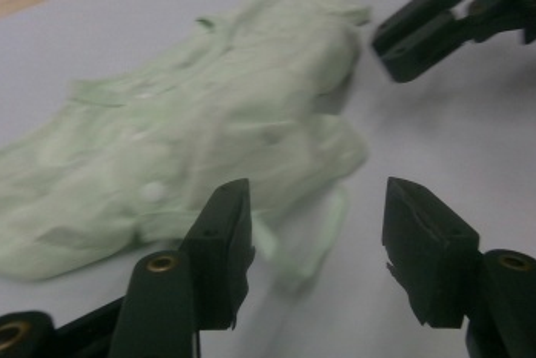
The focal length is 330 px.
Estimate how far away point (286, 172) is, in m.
0.16
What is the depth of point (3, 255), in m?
0.14
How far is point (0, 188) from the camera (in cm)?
16.3
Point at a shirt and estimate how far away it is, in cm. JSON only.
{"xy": [192, 129], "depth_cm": 15.5}
